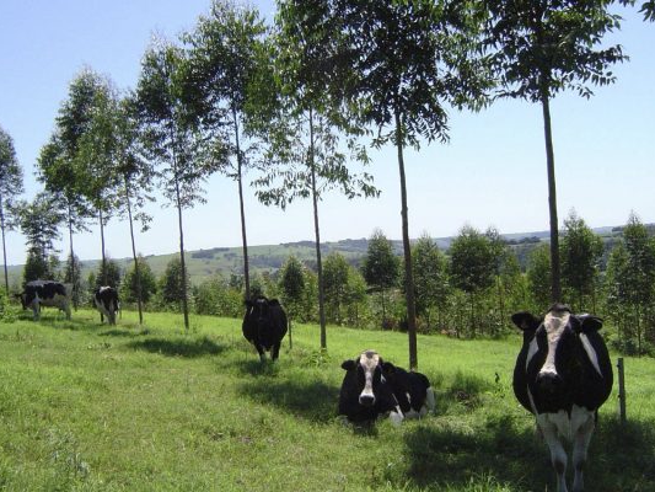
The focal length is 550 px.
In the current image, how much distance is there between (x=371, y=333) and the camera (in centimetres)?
3823

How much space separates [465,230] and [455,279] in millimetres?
4913

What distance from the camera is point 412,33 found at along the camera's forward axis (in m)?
12.7

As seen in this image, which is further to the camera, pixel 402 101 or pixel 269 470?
pixel 402 101

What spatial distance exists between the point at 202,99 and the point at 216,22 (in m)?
2.97

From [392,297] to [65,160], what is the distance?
50.4 m

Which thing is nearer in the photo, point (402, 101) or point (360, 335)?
point (402, 101)

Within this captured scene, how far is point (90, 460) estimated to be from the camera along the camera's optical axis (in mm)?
7118

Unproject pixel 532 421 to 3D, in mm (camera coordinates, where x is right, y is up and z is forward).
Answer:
(3896, -3327, 10500)

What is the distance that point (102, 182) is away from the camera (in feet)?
90.2

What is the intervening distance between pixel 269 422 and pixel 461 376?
6.86 metres

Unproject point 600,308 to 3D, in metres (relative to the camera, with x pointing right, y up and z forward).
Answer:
(24.70, -5.62, 50.20)

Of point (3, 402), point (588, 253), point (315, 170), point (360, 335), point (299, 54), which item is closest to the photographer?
point (3, 402)

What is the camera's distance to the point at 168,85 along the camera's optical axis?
2417 cm

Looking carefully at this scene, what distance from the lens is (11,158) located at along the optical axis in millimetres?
39977

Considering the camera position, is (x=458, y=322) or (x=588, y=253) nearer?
(x=588, y=253)

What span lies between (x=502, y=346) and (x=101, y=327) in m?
24.8

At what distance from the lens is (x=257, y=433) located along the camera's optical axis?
9515 mm

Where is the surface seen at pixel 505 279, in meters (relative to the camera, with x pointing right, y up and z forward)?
(18.24, -3.46, 56.56)

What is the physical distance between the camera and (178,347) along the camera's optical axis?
64.2ft

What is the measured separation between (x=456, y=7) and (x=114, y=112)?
67.9 ft

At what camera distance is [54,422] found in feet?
28.5

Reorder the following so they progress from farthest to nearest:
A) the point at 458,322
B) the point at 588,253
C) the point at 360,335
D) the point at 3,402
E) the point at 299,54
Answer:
1. the point at 458,322
2. the point at 588,253
3. the point at 360,335
4. the point at 299,54
5. the point at 3,402
